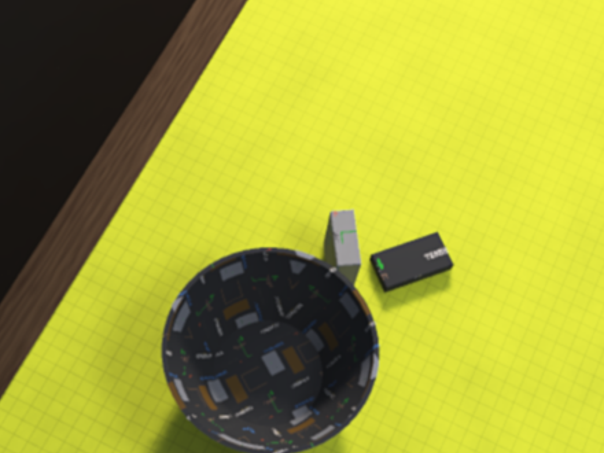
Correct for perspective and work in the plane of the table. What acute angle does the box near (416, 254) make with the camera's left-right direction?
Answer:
22 degrees
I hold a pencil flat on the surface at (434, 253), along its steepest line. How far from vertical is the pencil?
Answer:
90 degrees
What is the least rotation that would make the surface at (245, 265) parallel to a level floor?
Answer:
71 degrees
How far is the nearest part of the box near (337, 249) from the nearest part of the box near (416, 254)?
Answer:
0.019 m
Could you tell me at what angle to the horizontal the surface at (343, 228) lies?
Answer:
0 degrees
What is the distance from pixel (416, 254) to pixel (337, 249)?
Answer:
0.093 m
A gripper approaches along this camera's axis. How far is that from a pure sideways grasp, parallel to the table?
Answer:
65 degrees
